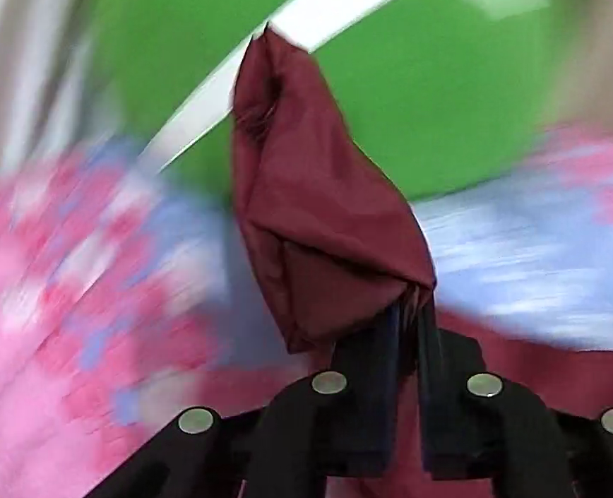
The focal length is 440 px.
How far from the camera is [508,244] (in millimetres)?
265

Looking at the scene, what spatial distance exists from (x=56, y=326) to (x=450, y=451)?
0.236 metres

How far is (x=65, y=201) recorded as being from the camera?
0.270 meters

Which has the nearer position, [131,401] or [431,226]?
[131,401]

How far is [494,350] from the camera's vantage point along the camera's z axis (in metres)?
0.237

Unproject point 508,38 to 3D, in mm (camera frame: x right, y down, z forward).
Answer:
(133, -144, 246)

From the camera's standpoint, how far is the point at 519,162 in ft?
0.974

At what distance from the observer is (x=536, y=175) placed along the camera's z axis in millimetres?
285

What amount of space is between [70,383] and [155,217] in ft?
0.397

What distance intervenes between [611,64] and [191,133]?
32.2cm

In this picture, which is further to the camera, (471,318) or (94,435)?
(471,318)

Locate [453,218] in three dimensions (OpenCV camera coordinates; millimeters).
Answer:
(99, -20, 280)

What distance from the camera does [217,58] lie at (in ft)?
0.783

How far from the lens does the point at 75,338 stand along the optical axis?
224 mm

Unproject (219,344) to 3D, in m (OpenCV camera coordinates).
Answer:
(-0.051, 0.054, 0.242)

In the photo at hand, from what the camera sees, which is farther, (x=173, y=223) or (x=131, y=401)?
(x=173, y=223)

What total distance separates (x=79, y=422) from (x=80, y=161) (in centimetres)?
18.3

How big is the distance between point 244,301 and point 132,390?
8.6 cm

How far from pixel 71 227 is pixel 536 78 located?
34.7 cm

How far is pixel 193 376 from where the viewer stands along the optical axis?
23.1cm

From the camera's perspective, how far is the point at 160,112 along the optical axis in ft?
0.877
